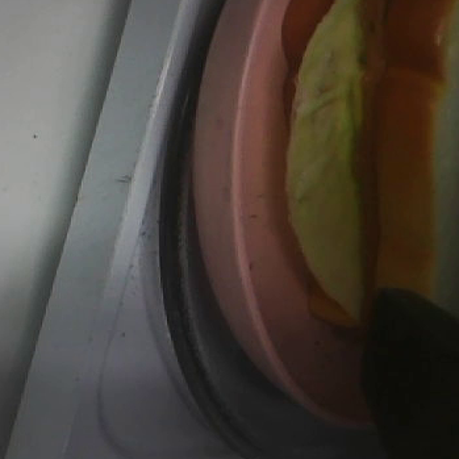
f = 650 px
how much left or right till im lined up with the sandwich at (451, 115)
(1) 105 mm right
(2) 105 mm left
1
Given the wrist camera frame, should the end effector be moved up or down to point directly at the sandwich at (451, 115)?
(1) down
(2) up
2
